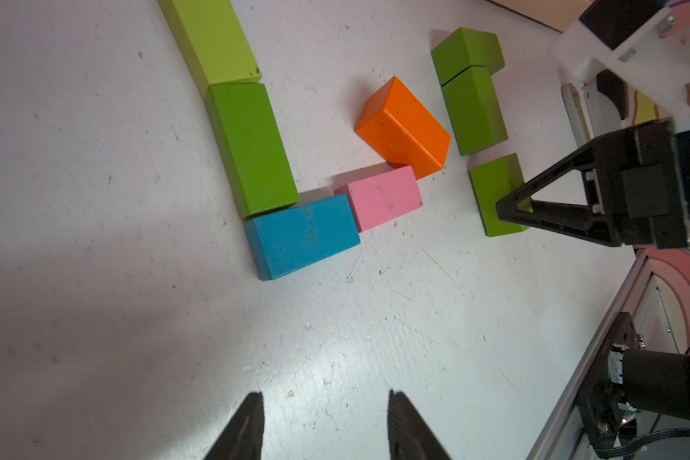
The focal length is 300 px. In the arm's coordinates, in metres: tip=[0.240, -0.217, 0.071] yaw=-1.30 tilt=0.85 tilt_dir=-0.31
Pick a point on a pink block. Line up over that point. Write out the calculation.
Pink block: pixel (385, 196)
Where the gripper would land: (259, 375)
Offset right in the image: about 0.071 m
Offset up in the image: about 0.094 m
Image right, in the arm's axes = (cos(yaw), sin(yaw)) = (cos(-1.30), sin(-1.30)) = (0.267, -0.964)
Image up, in the arm's axes = (-sin(yaw), cos(yaw)) = (0.964, 0.267)
Move = offset right * image right + offset up * image up = 0.071 * (0.267, -0.964) + 0.094 * (0.964, 0.267) = (0.110, -0.043) m
Target = tip + move = (0.240, -0.217) + (0.110, -0.043) = (0.350, -0.260) m
Length of the move = sqrt(0.110^2 + (-0.043)^2) = 0.118 m
Lined up before the move (within 0.02 m)? 0.118 >= 0.02, so no
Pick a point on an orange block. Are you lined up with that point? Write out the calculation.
Orange block: pixel (399, 128)
Where the gripper would land: (259, 375)
Offset right in the image: about 0.073 m
Offset up in the image: about 0.132 m
Image right, in the arm's axes = (cos(yaw), sin(yaw)) = (cos(-1.30), sin(-1.30)) = (0.267, -0.964)
Image up, in the arm's axes = (-sin(yaw), cos(yaw)) = (0.964, 0.267)
Move = offset right * image right + offset up * image up = 0.073 * (0.267, -0.964) + 0.132 * (0.964, 0.267) = (0.147, -0.035) m
Target = tip + move = (0.240, -0.217) + (0.147, -0.035) = (0.387, -0.252) m
Length of the move = sqrt(0.147^2 + (-0.035)^2) = 0.151 m
Lined up (within 0.02 m)? 0.151 >= 0.02, so no
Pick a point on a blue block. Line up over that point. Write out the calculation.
Blue block: pixel (294, 237)
Where the gripper would land: (259, 375)
Offset right in the image: about 0.009 m
Offset up in the image: about 0.063 m
Image right, in the arm's axes = (cos(yaw), sin(yaw)) = (cos(-1.30), sin(-1.30)) = (0.267, -0.964)
Image up, in the arm's axes = (-sin(yaw), cos(yaw)) = (0.964, 0.267)
Move = offset right * image right + offset up * image up = 0.009 * (0.267, -0.964) + 0.063 * (0.964, 0.267) = (0.063, 0.008) m
Target = tip + move = (0.240, -0.217) + (0.063, 0.008) = (0.303, -0.209) m
Length of the move = sqrt(0.063^2 + 0.008^2) = 0.064 m
Lined up before the move (within 0.02 m)? 0.064 >= 0.02, so no
